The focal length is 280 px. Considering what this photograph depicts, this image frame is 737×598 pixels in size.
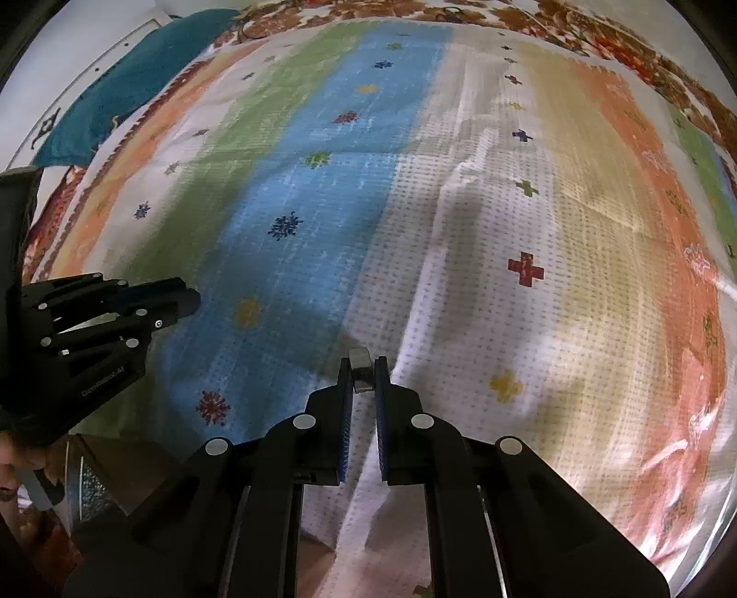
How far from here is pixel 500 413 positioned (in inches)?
4.32

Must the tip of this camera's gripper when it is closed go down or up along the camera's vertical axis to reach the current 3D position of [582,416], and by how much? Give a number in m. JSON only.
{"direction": "down", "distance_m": 0.020}

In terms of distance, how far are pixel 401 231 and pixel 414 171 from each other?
0.047m

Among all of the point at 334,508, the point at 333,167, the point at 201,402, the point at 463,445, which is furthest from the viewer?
the point at 333,167

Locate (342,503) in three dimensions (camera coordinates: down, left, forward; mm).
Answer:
(95, 12, 108)

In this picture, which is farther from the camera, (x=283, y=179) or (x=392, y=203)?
(x=283, y=179)

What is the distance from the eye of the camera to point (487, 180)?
0.152m

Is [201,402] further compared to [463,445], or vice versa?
[201,402]

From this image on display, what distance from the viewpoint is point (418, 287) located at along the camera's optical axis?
13.7cm

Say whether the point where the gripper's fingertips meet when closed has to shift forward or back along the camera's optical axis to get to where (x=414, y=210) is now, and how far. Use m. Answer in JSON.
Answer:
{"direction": "forward", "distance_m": 0.024}

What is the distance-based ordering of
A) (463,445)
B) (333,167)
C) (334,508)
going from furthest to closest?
(333,167) > (334,508) > (463,445)

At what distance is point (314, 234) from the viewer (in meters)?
0.161

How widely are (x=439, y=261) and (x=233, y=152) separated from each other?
8.27 inches

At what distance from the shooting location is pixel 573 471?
3.64 inches

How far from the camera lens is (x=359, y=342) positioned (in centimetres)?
13.3

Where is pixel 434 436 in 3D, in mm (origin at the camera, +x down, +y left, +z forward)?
(38, -19, 73)

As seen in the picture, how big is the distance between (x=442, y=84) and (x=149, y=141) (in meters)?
0.407

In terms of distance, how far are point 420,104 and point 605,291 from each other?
0.643ft

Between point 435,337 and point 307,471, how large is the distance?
8.4cm

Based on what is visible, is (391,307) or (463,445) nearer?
(463,445)

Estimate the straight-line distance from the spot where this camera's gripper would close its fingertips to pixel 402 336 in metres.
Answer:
0.025

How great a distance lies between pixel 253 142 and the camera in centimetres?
21.2

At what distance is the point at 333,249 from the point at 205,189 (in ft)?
0.475

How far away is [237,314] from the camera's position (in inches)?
6.03

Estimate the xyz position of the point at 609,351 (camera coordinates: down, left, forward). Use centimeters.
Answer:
(2.6, -12.7, 10.7)

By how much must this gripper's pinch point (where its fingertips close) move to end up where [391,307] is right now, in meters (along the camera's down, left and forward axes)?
(-0.033, -0.010, 0.007)

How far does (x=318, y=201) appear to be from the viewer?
170 millimetres
